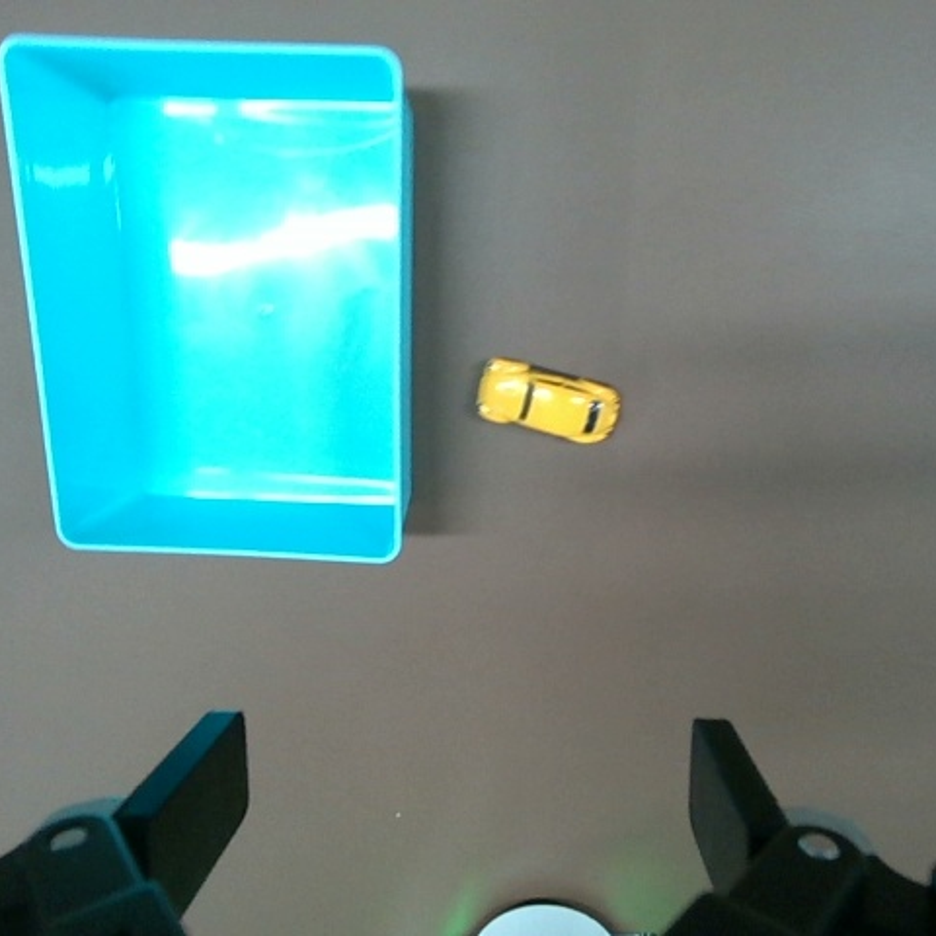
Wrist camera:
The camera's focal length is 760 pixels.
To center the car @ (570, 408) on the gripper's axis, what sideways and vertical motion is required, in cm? Right by 4.9 centimeters / up by 7.7 centimeters
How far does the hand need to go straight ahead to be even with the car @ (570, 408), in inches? 15.8 inches
